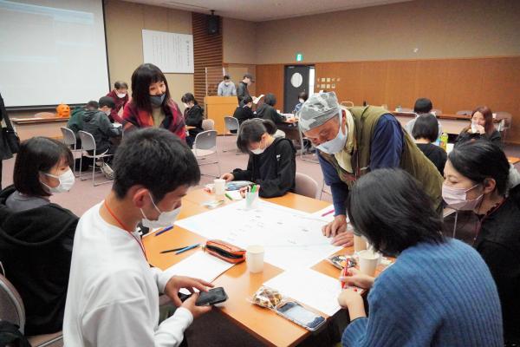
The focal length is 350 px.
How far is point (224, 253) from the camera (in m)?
1.507
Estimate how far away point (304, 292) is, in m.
1.289
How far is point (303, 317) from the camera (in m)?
1.131
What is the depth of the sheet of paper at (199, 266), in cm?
145.0
